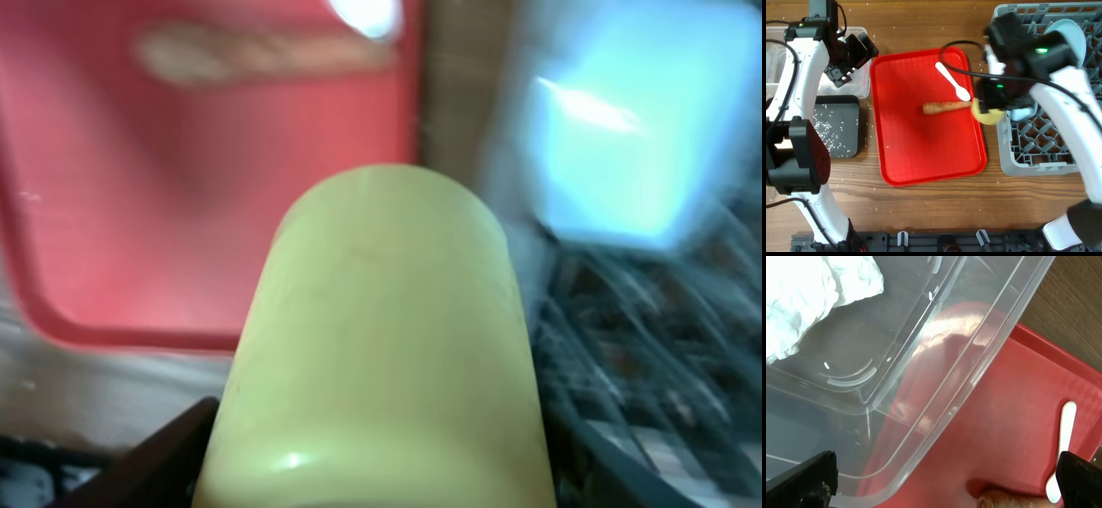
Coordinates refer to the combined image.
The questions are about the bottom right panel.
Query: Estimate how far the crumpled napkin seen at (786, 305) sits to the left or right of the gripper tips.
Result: left 3.7 inches
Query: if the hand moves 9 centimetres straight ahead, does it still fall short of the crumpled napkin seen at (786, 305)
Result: no
